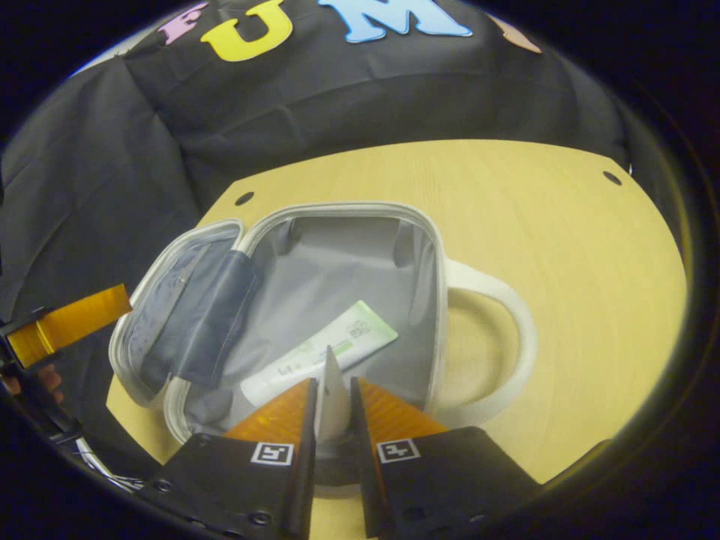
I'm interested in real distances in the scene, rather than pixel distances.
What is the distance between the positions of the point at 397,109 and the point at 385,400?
2.263ft

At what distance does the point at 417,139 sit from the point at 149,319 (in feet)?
2.401

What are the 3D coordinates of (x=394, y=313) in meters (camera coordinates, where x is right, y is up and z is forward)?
(0.035, -0.047, 0.241)

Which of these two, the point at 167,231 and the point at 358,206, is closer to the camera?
the point at 358,206

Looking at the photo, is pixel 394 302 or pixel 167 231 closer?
pixel 394 302

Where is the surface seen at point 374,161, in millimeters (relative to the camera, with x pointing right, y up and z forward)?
(38, 262, 482)

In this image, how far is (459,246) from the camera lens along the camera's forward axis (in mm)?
280

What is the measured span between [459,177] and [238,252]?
1.197 feet

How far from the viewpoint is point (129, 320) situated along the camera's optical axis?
0.215 m

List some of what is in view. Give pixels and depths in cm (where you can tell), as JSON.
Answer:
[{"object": "thin pale tube", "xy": [330, 397]}, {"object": "light wooden table", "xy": [525, 210], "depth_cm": 28.8}]

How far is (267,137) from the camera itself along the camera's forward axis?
0.616m

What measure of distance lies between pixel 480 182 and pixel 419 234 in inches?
8.50

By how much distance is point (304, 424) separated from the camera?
0.084 metres

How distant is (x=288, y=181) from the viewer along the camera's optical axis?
52.9 centimetres

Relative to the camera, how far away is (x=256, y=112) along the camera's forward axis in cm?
53.7

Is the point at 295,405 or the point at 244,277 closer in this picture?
the point at 295,405

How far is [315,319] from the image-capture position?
24.9 centimetres

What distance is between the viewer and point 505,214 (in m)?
0.293
